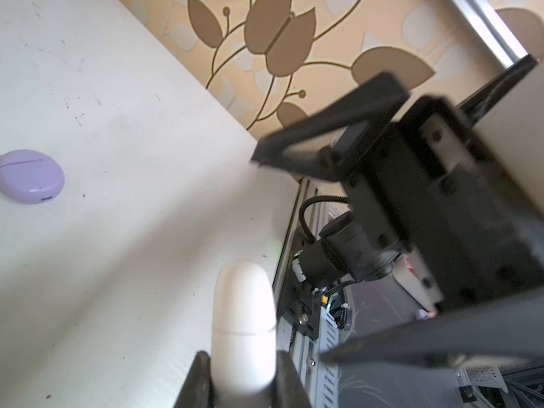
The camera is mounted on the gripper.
The lavender charging case at (29, 176) and the white case at (244, 328): which of them is farther from the lens? lavender charging case
Please estimate how far the lavender charging case at (29, 176) lies from pixel (152, 300). (in metres) 0.149
What's the distance from my viewpoint to pixel (128, 378)? (in metres) 0.198
depth of pixel (225, 389)
(in metres) 0.072
